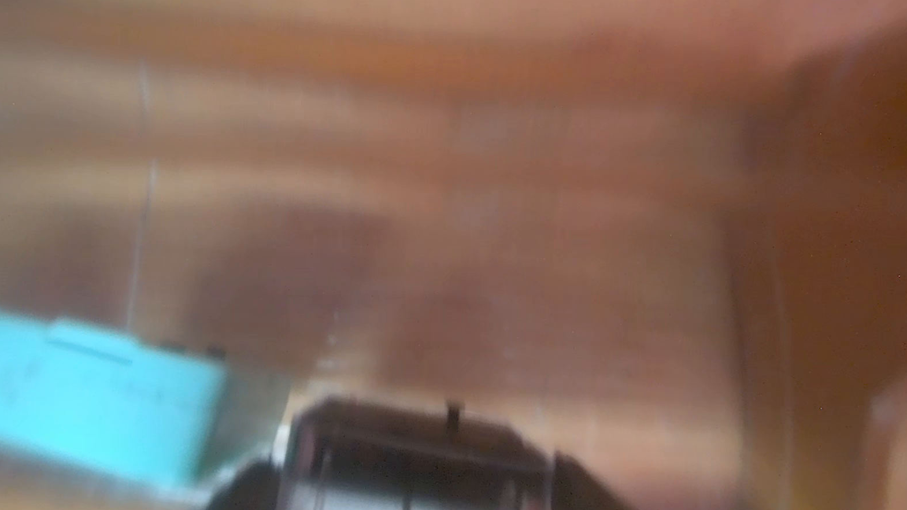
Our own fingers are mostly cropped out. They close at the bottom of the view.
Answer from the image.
The distance separating the dark clock at <409, 450> from the fingertips is 0.7in.
